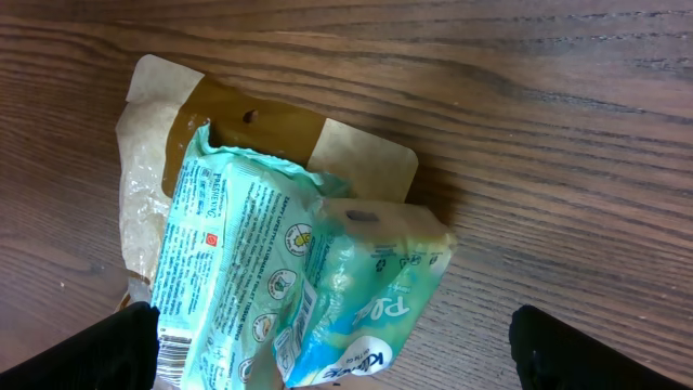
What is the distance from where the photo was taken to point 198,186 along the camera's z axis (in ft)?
0.483

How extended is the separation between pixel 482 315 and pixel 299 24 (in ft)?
0.487

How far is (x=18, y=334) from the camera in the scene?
32.7cm

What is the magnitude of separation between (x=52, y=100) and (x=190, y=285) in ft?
0.566

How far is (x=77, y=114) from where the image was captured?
0.716ft

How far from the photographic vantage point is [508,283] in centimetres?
14.3

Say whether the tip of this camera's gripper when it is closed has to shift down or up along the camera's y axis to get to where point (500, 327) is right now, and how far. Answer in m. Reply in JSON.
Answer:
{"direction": "down", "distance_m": 0.022}

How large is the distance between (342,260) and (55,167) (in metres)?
0.241

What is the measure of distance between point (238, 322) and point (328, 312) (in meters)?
0.044

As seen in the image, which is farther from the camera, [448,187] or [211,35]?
[211,35]

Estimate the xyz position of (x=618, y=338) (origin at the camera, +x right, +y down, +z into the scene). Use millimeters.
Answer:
(105, 55, 132)

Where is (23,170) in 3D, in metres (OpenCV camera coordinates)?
(-0.236, -0.017, 0.256)

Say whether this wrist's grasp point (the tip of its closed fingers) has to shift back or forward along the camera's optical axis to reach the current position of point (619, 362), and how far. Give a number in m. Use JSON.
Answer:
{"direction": "back", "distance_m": 0.031}

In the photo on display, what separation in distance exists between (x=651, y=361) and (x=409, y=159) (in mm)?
117

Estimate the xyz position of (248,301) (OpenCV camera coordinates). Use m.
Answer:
(-0.038, 0.043, 0.140)

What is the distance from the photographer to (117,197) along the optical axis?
0.224 metres

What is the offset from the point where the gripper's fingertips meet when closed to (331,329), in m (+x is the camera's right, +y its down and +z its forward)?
(-0.004, 0.013, 0.027)

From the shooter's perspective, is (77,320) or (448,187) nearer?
(448,187)

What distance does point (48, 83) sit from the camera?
0.222m

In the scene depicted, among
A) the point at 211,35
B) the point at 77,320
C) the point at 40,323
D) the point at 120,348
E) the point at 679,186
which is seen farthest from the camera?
the point at 40,323

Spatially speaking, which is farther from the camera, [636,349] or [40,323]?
[40,323]

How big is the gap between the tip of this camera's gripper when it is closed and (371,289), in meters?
0.025

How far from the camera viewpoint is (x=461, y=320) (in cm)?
15.5

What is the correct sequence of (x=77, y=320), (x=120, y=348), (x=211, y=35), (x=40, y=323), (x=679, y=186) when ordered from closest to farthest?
(x=120, y=348), (x=679, y=186), (x=211, y=35), (x=77, y=320), (x=40, y=323)

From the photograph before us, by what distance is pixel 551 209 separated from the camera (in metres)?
0.131

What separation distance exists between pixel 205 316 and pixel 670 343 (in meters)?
0.178

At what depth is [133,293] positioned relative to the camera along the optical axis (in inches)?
7.35
